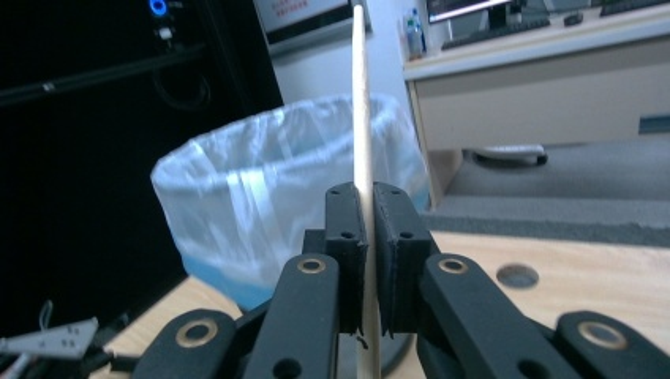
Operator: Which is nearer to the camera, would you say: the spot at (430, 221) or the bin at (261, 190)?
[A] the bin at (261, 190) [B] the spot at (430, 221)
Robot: [A]
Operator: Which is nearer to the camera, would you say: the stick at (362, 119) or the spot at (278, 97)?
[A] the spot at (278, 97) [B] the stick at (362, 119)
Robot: [B]
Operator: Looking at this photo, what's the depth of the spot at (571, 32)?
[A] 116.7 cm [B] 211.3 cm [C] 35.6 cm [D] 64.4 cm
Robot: [A]
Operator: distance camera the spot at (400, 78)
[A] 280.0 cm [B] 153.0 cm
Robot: [B]
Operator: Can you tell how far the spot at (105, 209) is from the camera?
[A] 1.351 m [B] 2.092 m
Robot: [A]
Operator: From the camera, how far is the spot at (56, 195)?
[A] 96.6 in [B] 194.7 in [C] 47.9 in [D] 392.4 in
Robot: [C]
